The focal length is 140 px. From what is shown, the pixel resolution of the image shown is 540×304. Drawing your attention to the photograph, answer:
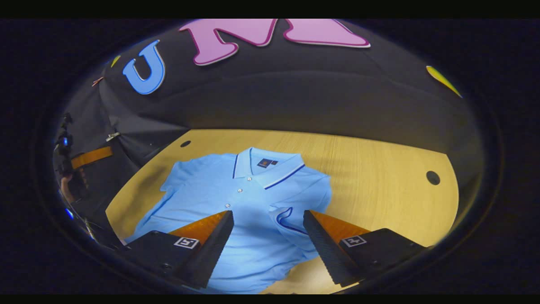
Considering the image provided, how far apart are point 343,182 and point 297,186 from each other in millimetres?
108

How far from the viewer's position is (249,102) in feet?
1.185

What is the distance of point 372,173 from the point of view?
0.263 metres

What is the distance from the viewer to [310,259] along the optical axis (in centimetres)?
14.4

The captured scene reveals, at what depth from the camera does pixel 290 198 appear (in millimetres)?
255

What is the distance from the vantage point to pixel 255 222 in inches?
8.74

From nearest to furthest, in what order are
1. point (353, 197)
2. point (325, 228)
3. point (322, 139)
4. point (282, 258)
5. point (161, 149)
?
1. point (325, 228)
2. point (282, 258)
3. point (353, 197)
4. point (322, 139)
5. point (161, 149)

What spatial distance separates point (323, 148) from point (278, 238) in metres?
0.280

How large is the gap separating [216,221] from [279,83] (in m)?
0.321

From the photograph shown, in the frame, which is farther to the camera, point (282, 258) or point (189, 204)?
point (189, 204)

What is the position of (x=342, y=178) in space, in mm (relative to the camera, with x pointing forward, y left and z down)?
(273, -166, 63)

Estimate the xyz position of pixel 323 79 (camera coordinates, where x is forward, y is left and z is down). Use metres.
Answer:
(0.237, -0.117, -0.185)

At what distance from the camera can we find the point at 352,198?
227 mm

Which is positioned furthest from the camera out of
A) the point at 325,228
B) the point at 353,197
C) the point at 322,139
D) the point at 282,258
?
the point at 322,139

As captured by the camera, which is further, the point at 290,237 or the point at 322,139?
the point at 322,139

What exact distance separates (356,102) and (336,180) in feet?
0.722

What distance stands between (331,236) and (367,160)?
12.55 inches

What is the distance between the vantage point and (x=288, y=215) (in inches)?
8.83

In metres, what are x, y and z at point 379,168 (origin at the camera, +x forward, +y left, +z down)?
(0.269, -0.298, 0.038)

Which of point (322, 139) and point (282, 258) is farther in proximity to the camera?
point (322, 139)

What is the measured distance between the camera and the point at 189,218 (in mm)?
233

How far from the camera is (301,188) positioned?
27.2 centimetres

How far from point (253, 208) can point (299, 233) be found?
108 mm
